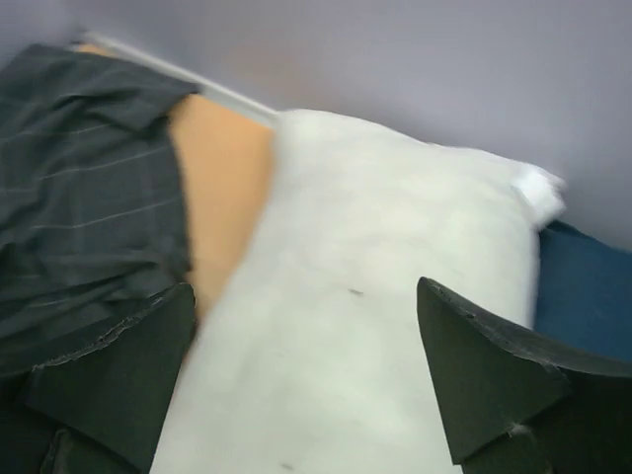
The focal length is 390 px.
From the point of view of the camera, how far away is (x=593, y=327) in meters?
0.423

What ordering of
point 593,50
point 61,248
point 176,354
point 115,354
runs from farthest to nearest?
point 61,248 > point 593,50 > point 176,354 > point 115,354

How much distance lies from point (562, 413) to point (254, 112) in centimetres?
60.1

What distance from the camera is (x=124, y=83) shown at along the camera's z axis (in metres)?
0.566

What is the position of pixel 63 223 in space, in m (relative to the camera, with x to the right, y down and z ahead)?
(-0.327, -0.021, 0.497)

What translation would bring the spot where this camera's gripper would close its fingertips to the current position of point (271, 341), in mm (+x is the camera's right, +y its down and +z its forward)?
(-34, 65, 175)

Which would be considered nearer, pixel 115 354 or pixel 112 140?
pixel 115 354

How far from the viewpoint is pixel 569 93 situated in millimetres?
359

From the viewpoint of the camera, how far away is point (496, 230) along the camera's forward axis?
1.213 ft

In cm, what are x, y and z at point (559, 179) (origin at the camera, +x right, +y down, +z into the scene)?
(27.7, -7.0, 44.3)

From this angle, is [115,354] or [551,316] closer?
[115,354]

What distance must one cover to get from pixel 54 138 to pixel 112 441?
1.922 feet

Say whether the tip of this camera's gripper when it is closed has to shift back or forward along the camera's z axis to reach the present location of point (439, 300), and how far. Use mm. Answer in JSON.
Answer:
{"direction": "back", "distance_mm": 27}

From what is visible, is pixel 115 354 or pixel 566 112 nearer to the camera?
pixel 115 354

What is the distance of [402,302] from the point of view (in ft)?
1.061

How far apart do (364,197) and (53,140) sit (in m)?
0.458

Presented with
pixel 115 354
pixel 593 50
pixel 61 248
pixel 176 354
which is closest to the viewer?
pixel 115 354

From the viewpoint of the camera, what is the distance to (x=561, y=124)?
1.274 feet

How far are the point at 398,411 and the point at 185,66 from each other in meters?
0.583

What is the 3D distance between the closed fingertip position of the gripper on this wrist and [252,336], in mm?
199

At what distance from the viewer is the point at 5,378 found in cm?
6.2

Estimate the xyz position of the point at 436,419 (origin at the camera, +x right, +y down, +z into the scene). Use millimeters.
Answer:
(89, 134, 290)

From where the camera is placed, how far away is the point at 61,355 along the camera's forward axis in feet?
0.263

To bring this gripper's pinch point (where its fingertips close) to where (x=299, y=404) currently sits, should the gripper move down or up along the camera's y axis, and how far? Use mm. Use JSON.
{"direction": "down", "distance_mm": 107}

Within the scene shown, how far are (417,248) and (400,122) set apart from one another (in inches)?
8.40

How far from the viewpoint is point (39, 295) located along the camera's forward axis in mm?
437
